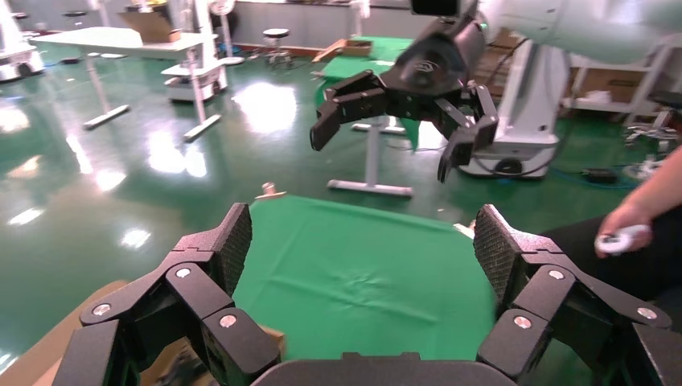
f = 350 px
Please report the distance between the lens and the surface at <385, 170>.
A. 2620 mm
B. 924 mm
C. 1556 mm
A.
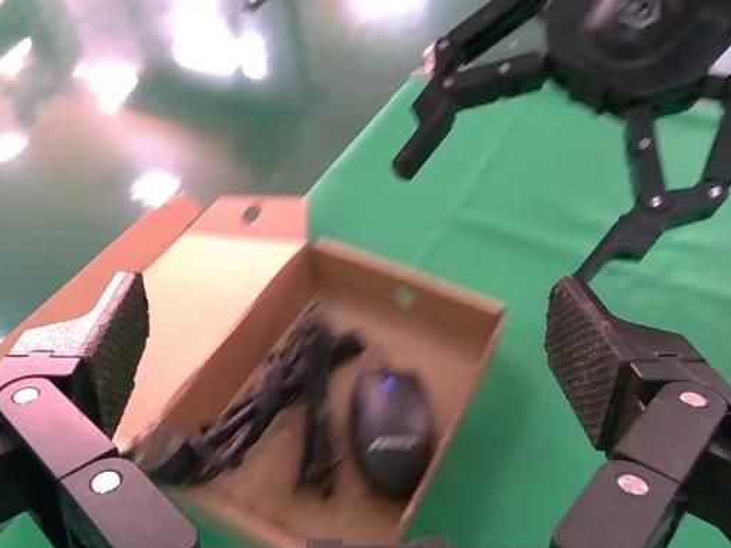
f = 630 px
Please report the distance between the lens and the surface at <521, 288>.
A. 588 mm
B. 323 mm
A.
